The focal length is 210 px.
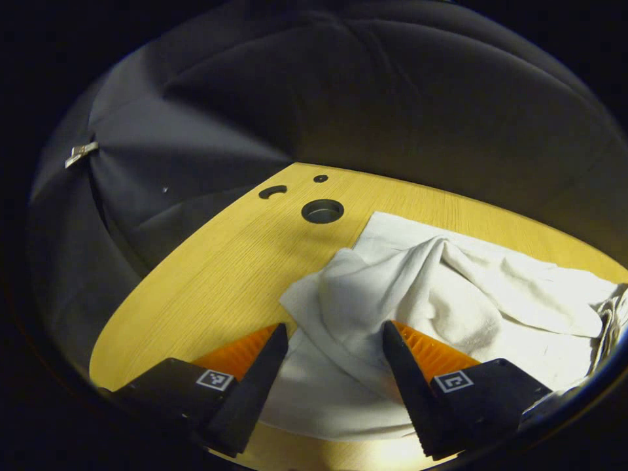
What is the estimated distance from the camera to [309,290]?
16.0cm

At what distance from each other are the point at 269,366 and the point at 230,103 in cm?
40.2

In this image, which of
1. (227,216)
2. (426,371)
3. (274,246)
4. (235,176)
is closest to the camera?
(426,371)

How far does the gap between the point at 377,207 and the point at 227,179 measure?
0.301 m

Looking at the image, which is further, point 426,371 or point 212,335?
point 212,335

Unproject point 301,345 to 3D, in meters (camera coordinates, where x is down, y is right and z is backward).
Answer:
(0.089, -0.011, -0.130)

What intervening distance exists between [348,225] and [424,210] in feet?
0.345

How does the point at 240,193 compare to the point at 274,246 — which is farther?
the point at 240,193

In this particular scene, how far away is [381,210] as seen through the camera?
0.801 feet

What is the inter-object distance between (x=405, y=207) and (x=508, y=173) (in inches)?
6.29

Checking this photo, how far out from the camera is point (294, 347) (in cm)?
12.9

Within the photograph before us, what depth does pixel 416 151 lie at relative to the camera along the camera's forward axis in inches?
9.13

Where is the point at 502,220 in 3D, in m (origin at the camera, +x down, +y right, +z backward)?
(-0.027, 0.269, -0.209)

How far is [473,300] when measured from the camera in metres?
0.113

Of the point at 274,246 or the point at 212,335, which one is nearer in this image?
the point at 212,335

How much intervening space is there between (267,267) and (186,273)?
0.317ft

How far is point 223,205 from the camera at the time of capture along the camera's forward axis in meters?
0.418

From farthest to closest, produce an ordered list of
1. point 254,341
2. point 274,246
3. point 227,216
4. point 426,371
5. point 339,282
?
point 227,216, point 274,246, point 339,282, point 254,341, point 426,371

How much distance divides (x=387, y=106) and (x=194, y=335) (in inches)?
12.96

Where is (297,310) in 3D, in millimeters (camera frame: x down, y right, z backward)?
(65, -13, -150)

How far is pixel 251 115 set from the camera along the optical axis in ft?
0.946

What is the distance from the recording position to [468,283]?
0.123 meters

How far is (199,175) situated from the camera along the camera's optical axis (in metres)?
0.369
